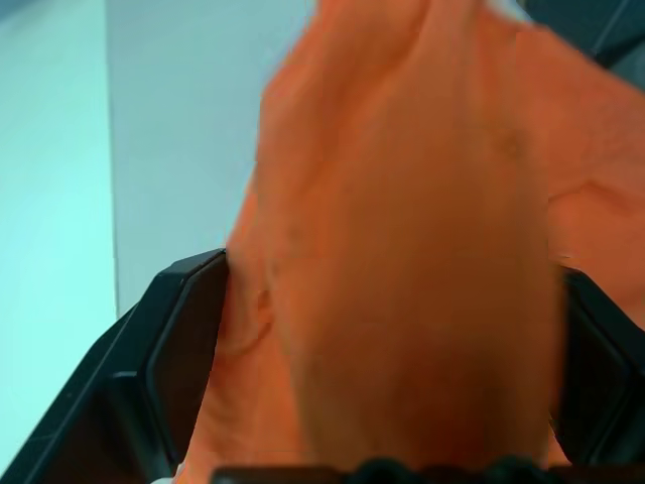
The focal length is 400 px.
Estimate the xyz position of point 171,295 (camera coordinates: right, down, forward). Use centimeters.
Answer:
(-2.7, 0.9, 7.2)

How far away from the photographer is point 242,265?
0.091 metres

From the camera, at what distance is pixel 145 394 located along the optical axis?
6.2 centimetres

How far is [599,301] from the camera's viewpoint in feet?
0.241

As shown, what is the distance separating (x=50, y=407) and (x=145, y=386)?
0.043ft

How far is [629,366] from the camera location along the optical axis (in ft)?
0.203

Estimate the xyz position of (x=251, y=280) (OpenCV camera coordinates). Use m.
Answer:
(-0.015, 0.008, 0.090)

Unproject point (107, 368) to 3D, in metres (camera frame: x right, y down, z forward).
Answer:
(-0.033, 0.019, 0.061)

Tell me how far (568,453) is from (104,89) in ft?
1.698

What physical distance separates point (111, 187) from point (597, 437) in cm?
40.2

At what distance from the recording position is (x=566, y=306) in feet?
0.251

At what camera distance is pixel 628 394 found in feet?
0.204

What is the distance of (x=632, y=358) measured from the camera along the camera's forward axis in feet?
0.205

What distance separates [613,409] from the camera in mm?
64

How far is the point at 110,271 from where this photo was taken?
330 mm
